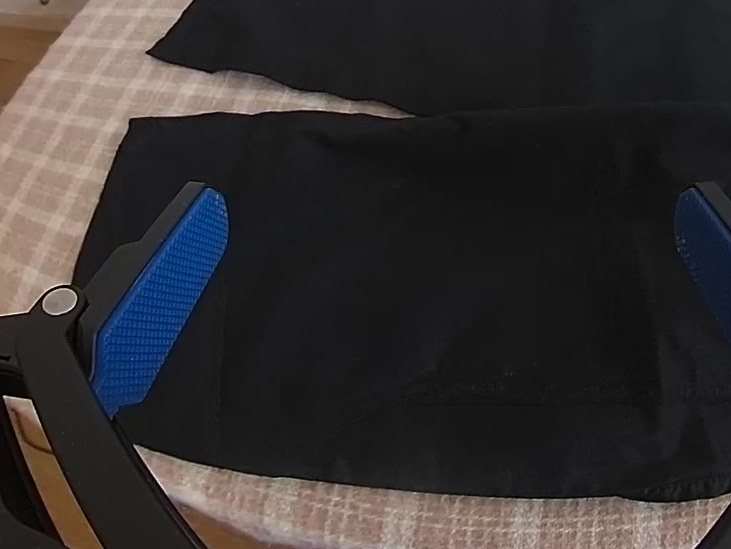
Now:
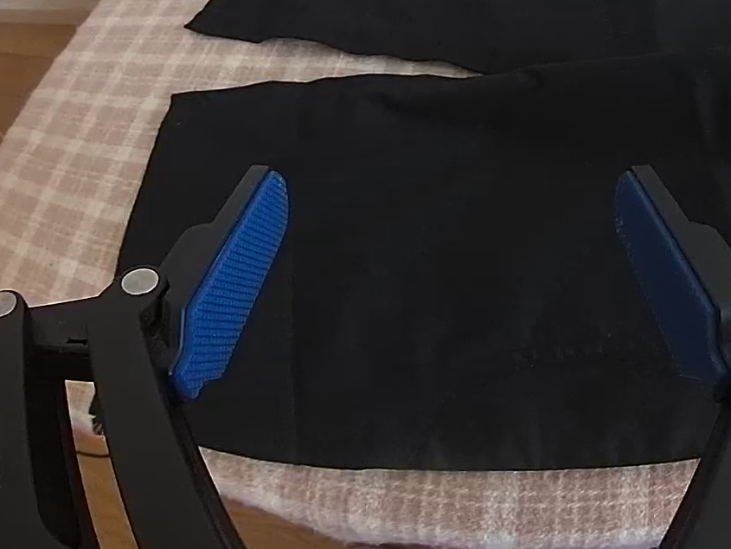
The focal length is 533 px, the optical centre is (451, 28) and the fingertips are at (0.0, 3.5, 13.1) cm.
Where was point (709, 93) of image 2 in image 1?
[627, 147]
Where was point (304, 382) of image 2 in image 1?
[230, 395]
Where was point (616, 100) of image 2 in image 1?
[537, 150]
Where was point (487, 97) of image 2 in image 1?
[413, 139]
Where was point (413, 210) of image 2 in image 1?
[337, 244]
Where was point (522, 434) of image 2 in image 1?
[420, 459]
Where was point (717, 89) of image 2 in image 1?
[635, 144]
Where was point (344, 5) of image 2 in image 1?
[294, 40]
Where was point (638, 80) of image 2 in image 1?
[559, 131]
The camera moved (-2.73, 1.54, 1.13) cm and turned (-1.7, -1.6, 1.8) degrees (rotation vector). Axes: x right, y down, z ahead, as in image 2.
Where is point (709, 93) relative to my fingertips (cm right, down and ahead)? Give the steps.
Same point in image 1: (627, 147)
Lens distortion: too large to triangulate
Estimated depth ~ 22.3 cm
Right of the camera ~ 11.9 cm
Down from the camera ~ 3.0 cm
From the fingertips = (right, down, depth) - fingertips = (11.9, 3.0, 22.3) - (0.0, 3.5, 13.1) = (11.9, -0.5, 9.2) cm
Is that point where the fingertips would close? no
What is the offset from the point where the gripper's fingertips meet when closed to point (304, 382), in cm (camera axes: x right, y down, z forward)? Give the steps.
Same point in image 1: (230, 395)
Lens distortion: too large to triangulate
Estimated depth ~ 16.6 cm
Right of the camera ~ -5.7 cm
Down from the camera ~ 13.6 cm
From the fingertips = (right, down, depth) - fingertips = (-5.7, 13.6, 16.6) - (0.0, 3.5, 13.1) = (-5.7, 10.1, 3.5) cm
Is that point where the fingertips would close? no
